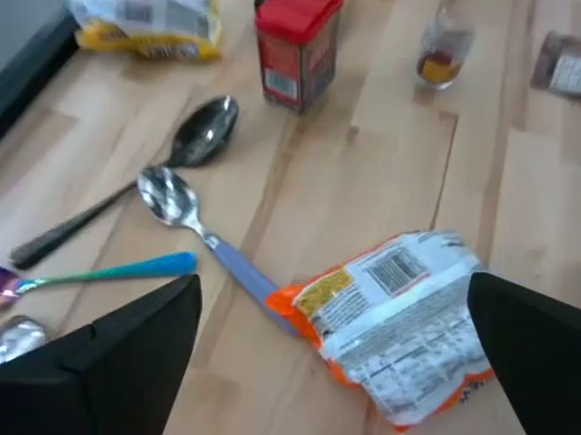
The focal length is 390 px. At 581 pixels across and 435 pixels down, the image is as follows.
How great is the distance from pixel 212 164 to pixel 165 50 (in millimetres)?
128

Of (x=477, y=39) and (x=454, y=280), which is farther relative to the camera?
(x=477, y=39)

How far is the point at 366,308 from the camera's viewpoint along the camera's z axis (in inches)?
8.85

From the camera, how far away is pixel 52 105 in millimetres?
353

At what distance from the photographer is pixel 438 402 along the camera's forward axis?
208 millimetres

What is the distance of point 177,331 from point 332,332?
14.6 cm

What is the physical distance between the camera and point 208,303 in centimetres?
27.2

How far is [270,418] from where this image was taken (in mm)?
239

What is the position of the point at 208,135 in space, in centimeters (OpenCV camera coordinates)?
(-6.6, -6.6, 31.8)

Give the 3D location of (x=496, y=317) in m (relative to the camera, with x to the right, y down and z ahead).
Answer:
(0.049, 0.024, 0.092)

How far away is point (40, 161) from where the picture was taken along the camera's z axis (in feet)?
1.073

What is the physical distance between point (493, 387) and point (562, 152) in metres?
0.206

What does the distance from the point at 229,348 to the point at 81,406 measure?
0.208 m

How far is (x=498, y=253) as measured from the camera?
0.283 metres

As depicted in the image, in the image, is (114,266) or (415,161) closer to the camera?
(114,266)

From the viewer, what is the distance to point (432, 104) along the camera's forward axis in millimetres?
347

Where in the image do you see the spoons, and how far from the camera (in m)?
(171, 198), 0.295 m

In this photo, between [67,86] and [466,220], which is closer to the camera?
[466,220]
